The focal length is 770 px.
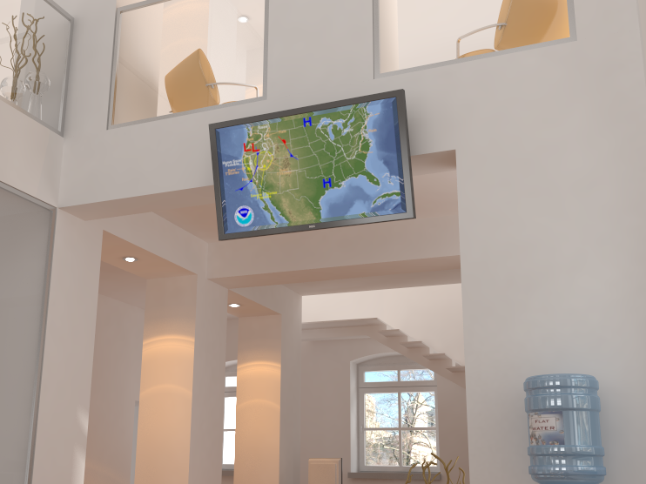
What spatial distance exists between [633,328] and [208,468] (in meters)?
4.92

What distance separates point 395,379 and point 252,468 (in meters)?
4.38

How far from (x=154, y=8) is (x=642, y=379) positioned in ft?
14.9

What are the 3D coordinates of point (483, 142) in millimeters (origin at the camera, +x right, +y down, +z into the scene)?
(1006, -624, 4946)

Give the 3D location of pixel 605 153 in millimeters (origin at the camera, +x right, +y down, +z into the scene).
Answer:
(1657, -516, 4660)

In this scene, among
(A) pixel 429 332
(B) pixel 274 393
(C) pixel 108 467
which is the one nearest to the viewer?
(B) pixel 274 393

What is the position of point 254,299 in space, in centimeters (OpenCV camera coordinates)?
(-83, 70, 933)

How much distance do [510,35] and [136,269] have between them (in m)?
4.48

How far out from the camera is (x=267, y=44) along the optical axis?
227 inches

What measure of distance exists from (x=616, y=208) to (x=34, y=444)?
4273 mm

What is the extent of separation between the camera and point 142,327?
38.2 ft

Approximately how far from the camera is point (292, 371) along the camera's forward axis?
33.6 ft

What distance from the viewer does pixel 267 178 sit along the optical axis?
17.2 ft

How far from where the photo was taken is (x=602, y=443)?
422 cm

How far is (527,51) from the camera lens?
5013 millimetres

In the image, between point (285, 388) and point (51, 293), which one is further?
point (285, 388)

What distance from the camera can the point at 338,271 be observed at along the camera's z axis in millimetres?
7927

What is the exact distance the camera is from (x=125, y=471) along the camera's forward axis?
10.9 metres

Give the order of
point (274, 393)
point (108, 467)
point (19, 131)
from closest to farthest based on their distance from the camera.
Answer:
point (19, 131) < point (274, 393) < point (108, 467)

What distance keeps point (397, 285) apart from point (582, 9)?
5.68 meters

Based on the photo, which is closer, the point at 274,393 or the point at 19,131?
the point at 19,131

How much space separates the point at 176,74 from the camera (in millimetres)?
6014

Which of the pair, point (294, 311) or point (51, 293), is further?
point (294, 311)
